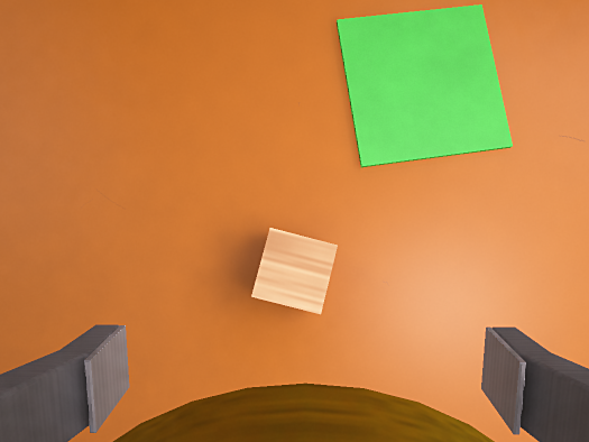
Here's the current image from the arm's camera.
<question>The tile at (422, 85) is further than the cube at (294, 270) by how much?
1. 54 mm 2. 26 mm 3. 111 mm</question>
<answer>1</answer>
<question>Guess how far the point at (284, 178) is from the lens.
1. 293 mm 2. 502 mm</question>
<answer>1</answer>
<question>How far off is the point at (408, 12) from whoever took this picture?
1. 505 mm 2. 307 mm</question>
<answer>2</answer>
